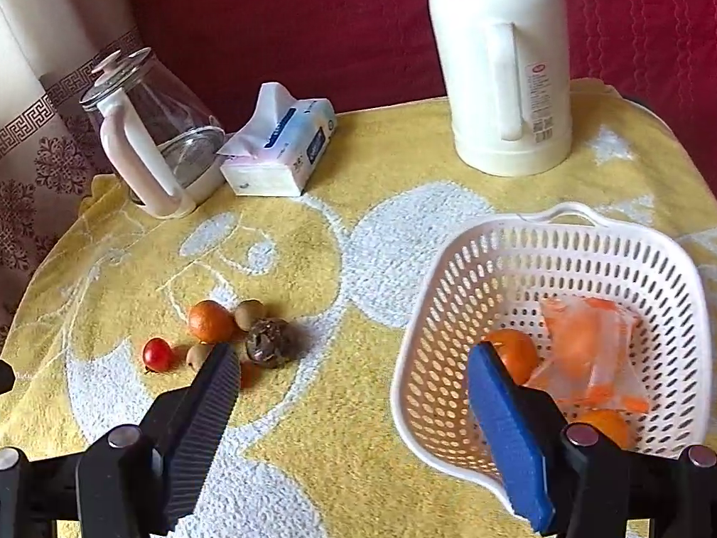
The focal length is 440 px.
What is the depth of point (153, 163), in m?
0.427
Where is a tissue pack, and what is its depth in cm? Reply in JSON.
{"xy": [273, 157], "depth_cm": 44.6}
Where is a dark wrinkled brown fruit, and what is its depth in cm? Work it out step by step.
Pixel: (268, 343)
Edges: (245, 347), (294, 339)
Apparent span = √((294 - 245)² + (347 - 339)²) = 50 px
Real span ≈ 3.8 cm
Depth = focal length × real span / apparent span = 440 × 3.8 / 50 = 33.4 cm
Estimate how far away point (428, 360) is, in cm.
23.9
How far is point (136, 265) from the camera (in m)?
0.463
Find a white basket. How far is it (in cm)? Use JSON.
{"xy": [494, 276], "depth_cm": 28.5}
